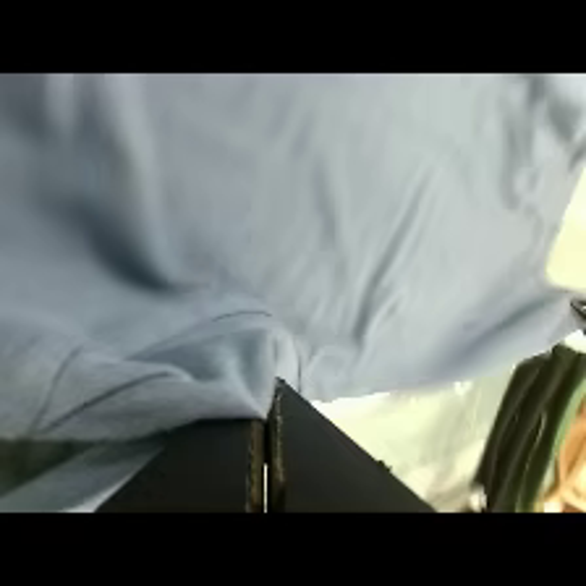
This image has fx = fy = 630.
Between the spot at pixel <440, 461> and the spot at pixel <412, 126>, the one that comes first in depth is the spot at pixel <412, 126>.
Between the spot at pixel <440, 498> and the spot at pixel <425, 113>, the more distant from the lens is the spot at pixel <440, 498>.
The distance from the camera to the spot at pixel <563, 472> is 814 mm.
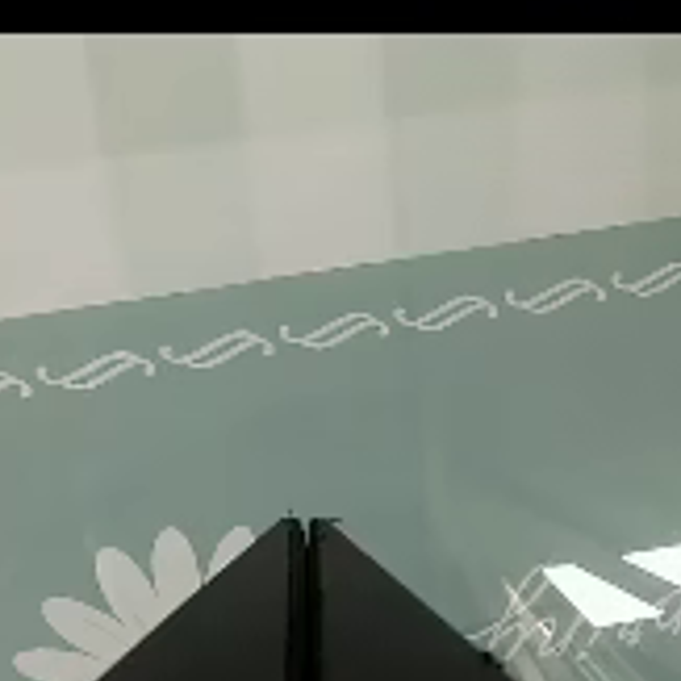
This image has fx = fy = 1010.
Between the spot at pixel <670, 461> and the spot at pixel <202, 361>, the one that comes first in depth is the spot at pixel <202, 361>.
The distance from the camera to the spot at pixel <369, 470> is 317 mm.
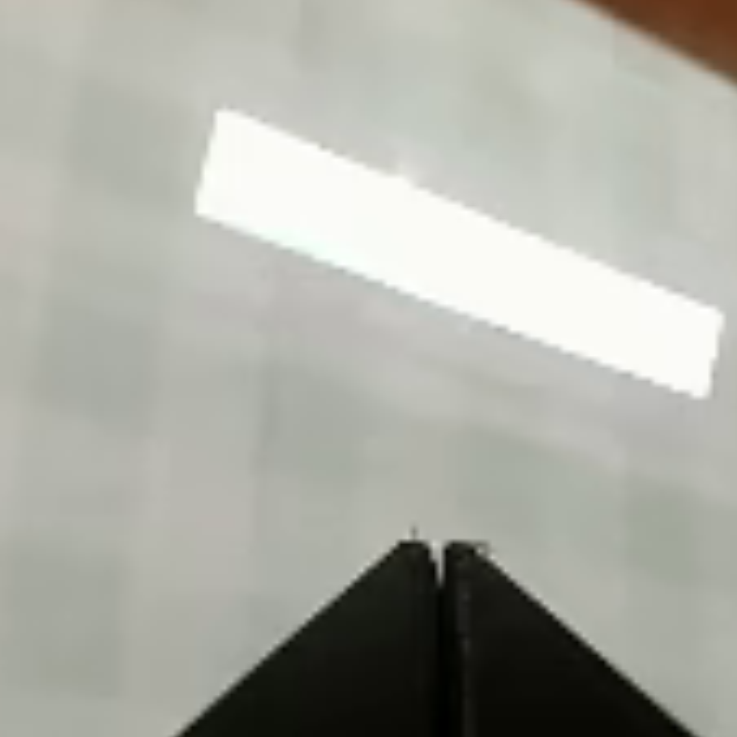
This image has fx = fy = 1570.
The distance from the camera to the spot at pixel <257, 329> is 524 mm.
